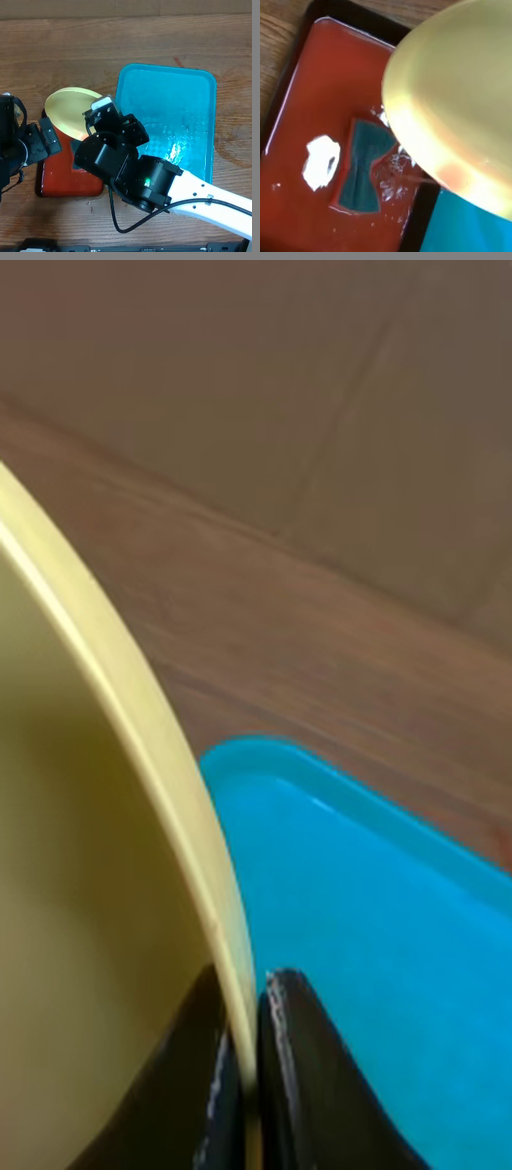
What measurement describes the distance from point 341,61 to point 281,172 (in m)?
0.132

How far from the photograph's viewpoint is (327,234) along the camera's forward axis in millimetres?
352

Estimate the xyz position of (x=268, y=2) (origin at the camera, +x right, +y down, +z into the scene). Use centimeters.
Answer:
(-12.3, -12.8, 36.3)

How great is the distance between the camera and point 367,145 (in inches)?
14.53

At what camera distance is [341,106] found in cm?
36.8

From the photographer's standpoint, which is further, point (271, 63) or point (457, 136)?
point (271, 63)

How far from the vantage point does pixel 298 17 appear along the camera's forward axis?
37.1 cm

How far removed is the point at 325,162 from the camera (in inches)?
14.10

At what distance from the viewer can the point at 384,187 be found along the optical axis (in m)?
0.372

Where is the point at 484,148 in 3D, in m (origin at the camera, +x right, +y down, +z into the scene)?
(0.061, 0.015, 0.229)

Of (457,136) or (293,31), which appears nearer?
(457,136)

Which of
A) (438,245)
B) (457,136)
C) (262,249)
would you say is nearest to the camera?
(457,136)

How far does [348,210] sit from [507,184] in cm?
17.6

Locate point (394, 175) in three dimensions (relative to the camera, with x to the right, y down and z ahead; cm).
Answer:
(0.8, 5.3, 37.6)

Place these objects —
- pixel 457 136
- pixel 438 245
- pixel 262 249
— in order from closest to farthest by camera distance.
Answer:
pixel 457 136 → pixel 262 249 → pixel 438 245

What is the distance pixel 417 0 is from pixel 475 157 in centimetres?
23.9

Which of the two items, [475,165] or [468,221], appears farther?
[468,221]

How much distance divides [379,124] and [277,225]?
148 mm

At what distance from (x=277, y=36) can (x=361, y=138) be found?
0.138 metres

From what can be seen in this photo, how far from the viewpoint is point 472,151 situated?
233 millimetres

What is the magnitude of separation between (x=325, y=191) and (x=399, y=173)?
82 mm

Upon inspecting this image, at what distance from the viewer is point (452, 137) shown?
0.228 m

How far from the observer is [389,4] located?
40.0 cm
